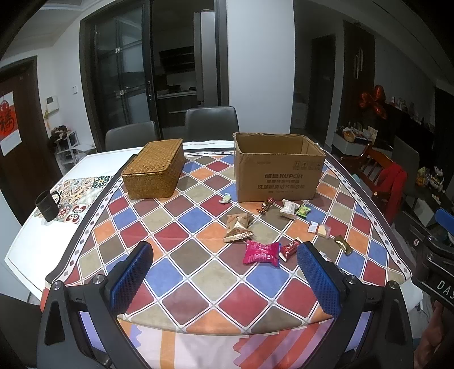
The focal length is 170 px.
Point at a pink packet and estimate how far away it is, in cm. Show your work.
Location: (260, 253)
Edges: (245, 251), (278, 254)
Span in the image = √((278 − 245)² + (254 − 251)²) = 33 px
Actual span ≈ 6.7 cm
Depth = focal length × actual span ÷ span in the image = 170 × 6.7 ÷ 33 = 34.5 cm
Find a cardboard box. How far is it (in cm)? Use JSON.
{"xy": [279, 167], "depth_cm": 40.8}
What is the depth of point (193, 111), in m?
1.15
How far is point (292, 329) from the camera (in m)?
0.21
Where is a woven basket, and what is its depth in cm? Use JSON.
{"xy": [152, 174], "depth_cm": 46.0}
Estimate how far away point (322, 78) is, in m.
2.34
